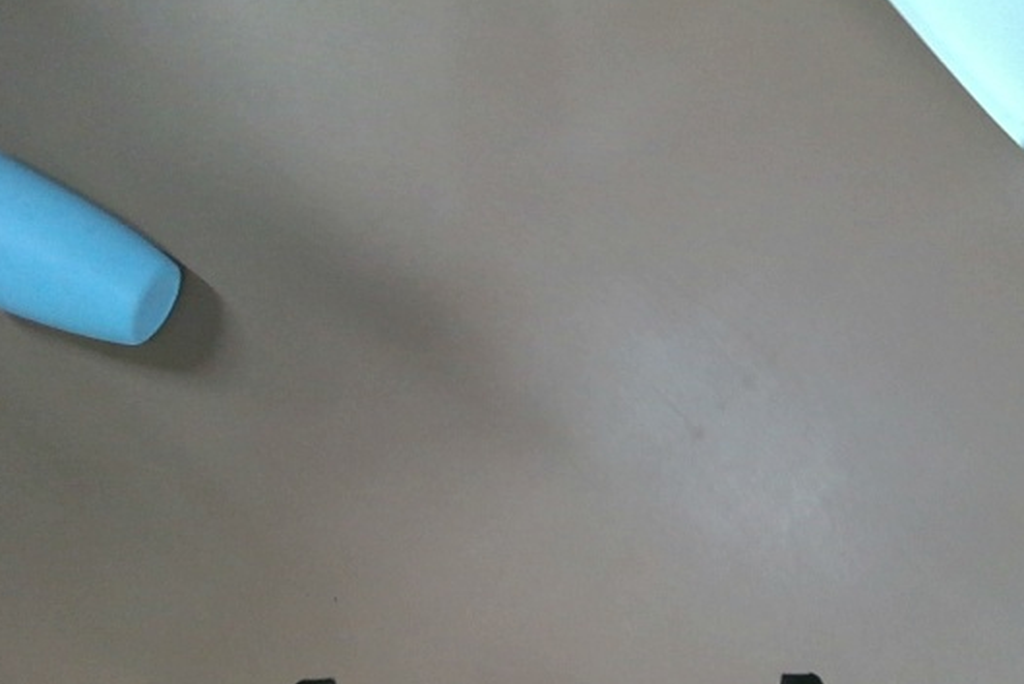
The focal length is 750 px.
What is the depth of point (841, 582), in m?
0.511
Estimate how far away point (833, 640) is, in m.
0.516
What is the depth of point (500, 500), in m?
0.483
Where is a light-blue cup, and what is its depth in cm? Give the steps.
Pixel: (70, 270)
Edge pixels: (32, 318), (92, 205)
Size in the image = √((92 − 32)² + (318 − 205)²) = 128 px
True size ≈ 6.9 cm
Depth = focal length × true size ÷ size in the image = 750 × 6.9 ÷ 128 = 40.4 cm
